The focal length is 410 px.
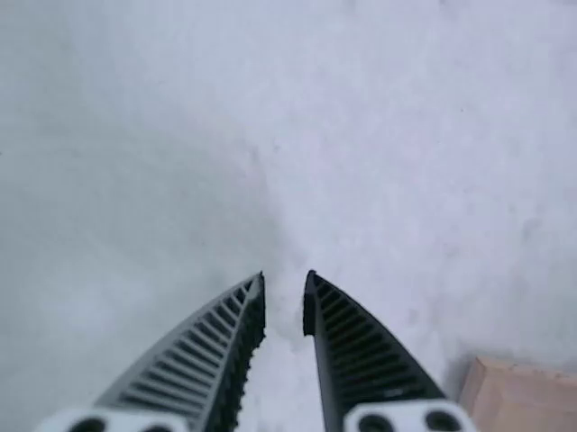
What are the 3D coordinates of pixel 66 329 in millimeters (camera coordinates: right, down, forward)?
(-77, 39, 141)

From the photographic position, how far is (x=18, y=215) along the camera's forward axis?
134 millimetres

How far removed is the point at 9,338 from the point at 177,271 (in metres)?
0.065

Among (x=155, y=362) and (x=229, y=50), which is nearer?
(x=155, y=362)

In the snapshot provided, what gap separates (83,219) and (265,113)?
6.9cm

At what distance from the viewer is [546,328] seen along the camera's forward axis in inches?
5.49

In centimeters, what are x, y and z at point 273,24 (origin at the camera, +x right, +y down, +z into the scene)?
(-0.5, -5.8, 12.3)

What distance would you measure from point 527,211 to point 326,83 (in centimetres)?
7.7

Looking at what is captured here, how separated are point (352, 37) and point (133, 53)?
0.067 meters

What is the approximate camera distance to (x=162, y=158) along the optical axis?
130 millimetres

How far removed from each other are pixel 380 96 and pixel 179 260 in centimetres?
8.4

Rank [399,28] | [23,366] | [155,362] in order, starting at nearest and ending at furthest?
[155,362] < [399,28] < [23,366]

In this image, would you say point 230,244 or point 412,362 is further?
point 230,244

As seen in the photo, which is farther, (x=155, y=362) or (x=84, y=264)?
(x=84, y=264)

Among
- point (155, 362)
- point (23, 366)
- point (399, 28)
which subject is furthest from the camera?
point (23, 366)

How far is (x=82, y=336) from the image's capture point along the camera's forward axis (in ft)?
0.465

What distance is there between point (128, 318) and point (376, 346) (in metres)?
0.088

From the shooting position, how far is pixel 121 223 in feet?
0.441

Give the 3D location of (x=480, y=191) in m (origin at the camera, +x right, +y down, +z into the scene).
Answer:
(0.061, -0.008, 0.131)

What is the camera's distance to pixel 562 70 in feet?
0.409

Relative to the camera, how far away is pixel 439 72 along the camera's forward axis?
125 mm

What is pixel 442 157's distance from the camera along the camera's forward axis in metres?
0.130

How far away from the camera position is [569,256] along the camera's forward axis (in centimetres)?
13.5
